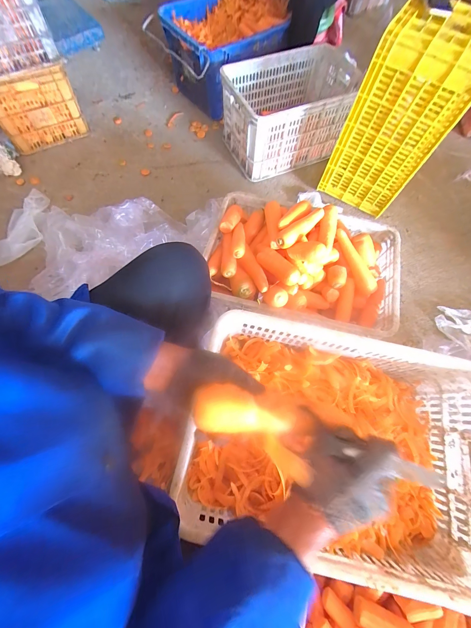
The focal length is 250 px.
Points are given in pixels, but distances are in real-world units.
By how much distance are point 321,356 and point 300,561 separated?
44.5 centimetres

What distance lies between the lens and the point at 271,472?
511mm

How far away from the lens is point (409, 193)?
122.2cm

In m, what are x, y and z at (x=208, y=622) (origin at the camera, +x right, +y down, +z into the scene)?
(-0.024, 0.271, 0.219)

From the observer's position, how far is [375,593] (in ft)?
1.62

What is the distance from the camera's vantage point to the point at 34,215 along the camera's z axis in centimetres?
102.5

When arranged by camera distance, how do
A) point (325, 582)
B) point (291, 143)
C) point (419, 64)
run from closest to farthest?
1. point (325, 582)
2. point (419, 64)
3. point (291, 143)

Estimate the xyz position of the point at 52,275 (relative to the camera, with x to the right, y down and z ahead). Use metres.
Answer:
(-0.573, -0.121, 0.779)

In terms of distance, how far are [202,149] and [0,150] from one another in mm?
850

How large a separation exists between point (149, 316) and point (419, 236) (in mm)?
1243

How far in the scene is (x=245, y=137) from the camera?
1.04 metres

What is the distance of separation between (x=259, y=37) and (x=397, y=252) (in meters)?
1.08

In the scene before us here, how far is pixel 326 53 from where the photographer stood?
42.79 inches

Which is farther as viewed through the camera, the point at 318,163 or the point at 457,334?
the point at 318,163

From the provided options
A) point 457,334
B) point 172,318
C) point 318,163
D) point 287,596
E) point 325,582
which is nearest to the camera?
point 287,596

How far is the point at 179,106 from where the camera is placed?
4.191 ft

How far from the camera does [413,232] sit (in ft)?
3.69

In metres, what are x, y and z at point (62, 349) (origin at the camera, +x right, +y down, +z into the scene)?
(-0.197, 0.040, 0.285)

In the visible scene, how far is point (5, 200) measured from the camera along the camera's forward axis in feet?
3.44

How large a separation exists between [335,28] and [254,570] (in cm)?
203.6

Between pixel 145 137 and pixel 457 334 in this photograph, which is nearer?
pixel 457 334

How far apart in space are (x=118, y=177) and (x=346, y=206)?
1063 mm
